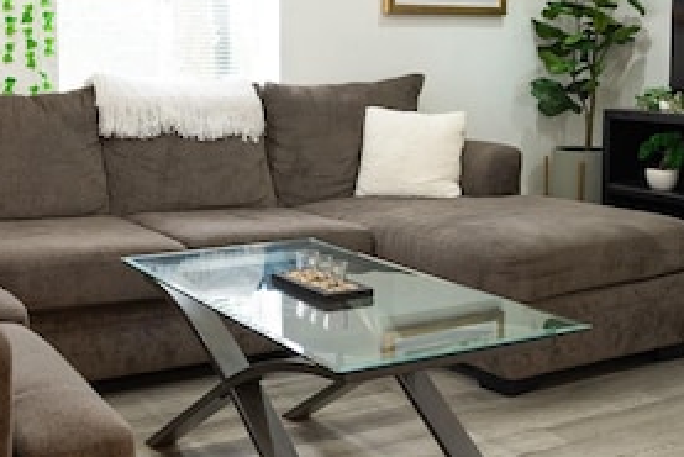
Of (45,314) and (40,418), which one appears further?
(45,314)

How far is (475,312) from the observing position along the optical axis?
7.47ft

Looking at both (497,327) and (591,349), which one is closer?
(497,327)

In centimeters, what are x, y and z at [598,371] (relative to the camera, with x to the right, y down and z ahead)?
(87, 48, 353)

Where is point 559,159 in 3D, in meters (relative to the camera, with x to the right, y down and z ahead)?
(1.10, -0.35, 5.18)

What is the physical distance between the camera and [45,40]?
3.99 meters

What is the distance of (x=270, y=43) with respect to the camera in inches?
179

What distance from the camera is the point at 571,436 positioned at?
2.94 m

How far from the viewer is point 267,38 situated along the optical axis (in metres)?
4.54

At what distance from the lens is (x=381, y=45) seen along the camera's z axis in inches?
189

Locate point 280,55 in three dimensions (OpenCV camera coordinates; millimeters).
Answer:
(-276, -774, 4531)

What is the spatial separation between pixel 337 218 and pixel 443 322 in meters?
1.67

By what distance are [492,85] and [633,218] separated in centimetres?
167

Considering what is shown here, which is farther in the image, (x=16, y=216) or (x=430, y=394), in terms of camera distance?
(x=16, y=216)

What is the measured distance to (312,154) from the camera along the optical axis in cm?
425

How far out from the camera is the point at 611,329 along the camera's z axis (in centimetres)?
347

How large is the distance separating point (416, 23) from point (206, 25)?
1.07 meters

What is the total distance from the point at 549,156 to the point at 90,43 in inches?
97.3

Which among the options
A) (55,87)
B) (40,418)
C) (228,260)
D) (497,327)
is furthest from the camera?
(55,87)

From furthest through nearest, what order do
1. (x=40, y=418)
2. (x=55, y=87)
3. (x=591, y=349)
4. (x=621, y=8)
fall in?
(x=621, y=8) → (x=55, y=87) → (x=591, y=349) → (x=40, y=418)

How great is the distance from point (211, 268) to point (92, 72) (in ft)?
5.77

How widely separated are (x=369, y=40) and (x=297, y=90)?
0.63 metres

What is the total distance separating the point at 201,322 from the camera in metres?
2.54
